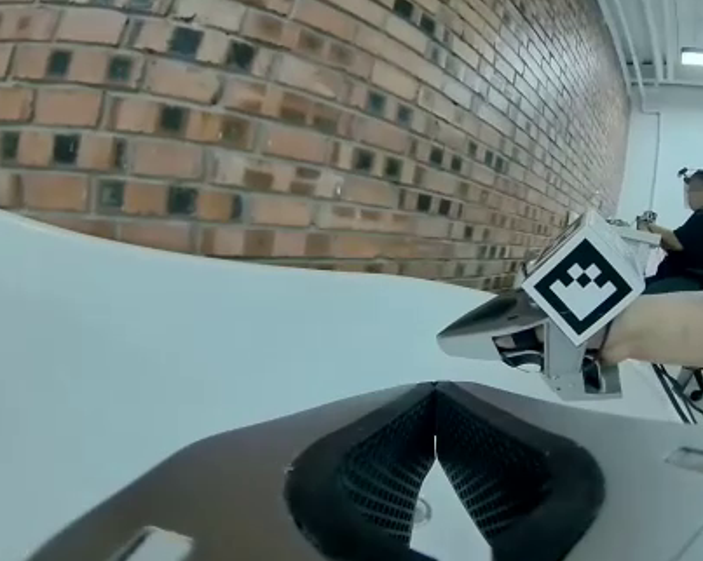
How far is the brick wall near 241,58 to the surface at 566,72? approx. 51.6 inches
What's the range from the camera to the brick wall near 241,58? approx. 12.8 inches
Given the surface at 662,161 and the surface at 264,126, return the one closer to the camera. the surface at 264,126
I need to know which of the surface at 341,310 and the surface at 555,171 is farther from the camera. the surface at 555,171
